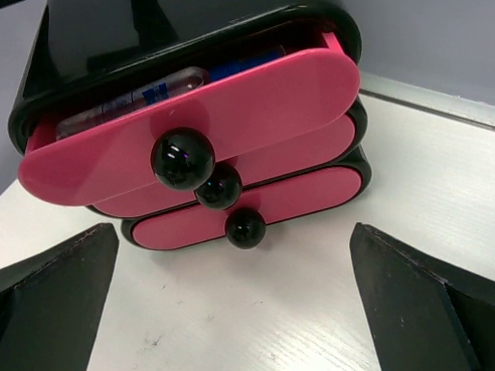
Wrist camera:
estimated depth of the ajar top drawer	18.5 cm.
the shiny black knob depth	18.2 cm.
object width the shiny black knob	2.9 cm.
